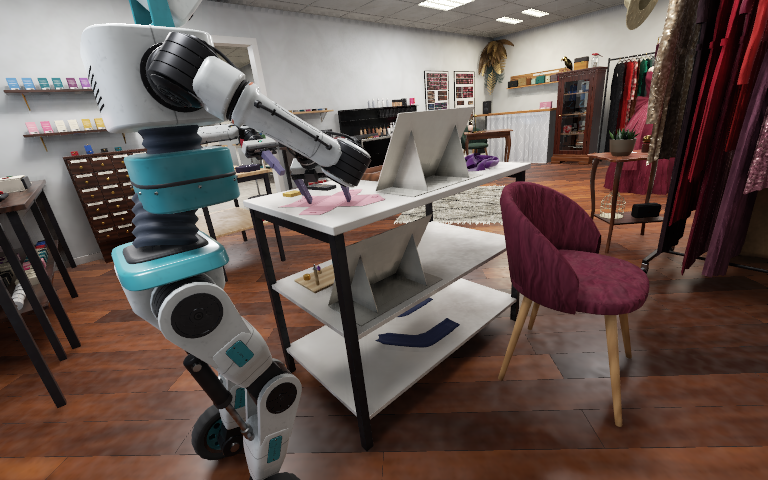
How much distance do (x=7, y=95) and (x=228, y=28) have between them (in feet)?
6.936

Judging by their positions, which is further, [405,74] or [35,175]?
[405,74]

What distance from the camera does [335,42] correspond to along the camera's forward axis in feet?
15.735

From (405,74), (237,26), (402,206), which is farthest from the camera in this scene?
(405,74)

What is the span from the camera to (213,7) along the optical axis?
374.0cm

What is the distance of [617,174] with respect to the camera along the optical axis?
2.306 meters

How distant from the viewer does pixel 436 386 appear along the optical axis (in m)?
1.440

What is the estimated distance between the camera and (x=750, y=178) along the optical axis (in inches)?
60.56

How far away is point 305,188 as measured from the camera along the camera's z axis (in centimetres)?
111.2

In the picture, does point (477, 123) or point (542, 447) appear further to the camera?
point (477, 123)

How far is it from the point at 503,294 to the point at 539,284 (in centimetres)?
67.9

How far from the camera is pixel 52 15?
295.8cm

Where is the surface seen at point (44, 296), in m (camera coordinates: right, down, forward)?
(-1.996, 0.332, 1.981)

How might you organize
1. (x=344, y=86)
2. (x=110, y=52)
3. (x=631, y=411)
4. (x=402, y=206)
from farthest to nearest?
1. (x=344, y=86)
2. (x=631, y=411)
3. (x=402, y=206)
4. (x=110, y=52)

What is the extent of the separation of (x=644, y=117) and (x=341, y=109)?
3823 millimetres

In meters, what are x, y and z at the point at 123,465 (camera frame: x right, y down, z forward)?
(-0.947, 0.820, 1.225)

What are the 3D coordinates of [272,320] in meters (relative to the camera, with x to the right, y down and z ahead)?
(-0.682, 0.492, 2.061)

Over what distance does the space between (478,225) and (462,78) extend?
4618 mm

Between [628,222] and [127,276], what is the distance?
114.51 inches

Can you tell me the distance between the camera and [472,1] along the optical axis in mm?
4652

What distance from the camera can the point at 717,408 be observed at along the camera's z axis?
1217 millimetres

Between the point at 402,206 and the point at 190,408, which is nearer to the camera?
the point at 402,206

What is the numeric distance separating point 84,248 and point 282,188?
7.240 ft
